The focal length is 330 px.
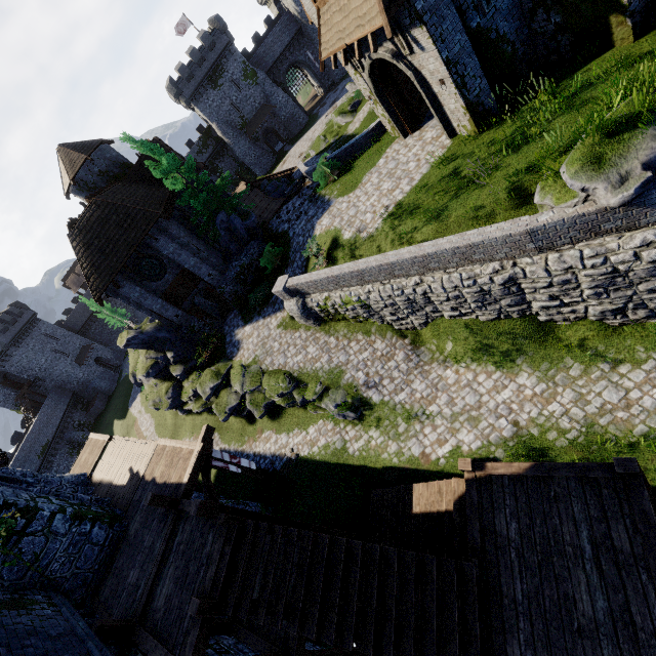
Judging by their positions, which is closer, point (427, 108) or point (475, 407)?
point (475, 407)

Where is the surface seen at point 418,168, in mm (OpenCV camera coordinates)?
(3760, -6606, 13594)

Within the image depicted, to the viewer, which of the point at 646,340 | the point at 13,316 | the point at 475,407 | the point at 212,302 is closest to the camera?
the point at 646,340

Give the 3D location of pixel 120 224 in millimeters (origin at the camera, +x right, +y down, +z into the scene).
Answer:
(-12646, -6276, 19984)

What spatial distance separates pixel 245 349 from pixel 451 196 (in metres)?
14.9

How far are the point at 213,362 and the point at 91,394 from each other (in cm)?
4097

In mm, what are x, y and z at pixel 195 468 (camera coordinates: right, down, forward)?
(-4423, 4696, 10930)

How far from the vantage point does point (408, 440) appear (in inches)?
500

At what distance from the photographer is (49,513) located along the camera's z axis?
1095cm

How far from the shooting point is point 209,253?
2272cm

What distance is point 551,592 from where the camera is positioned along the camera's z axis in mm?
5973

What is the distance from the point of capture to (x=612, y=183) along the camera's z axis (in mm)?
7031

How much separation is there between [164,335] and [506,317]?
70.9ft

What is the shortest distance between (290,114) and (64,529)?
57.5 m

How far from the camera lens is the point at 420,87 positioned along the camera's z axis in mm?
11703

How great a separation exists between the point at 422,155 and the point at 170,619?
17.5 metres

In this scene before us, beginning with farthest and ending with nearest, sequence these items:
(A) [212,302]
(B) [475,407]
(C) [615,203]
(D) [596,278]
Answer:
(A) [212,302] → (B) [475,407] → (D) [596,278] → (C) [615,203]

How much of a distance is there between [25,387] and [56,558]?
48.6 meters

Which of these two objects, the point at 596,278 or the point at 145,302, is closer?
the point at 596,278

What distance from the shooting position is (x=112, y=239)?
20.2 meters

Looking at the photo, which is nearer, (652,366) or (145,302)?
(652,366)

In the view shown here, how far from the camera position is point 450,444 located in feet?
37.9

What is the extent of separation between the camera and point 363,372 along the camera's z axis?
1523 centimetres
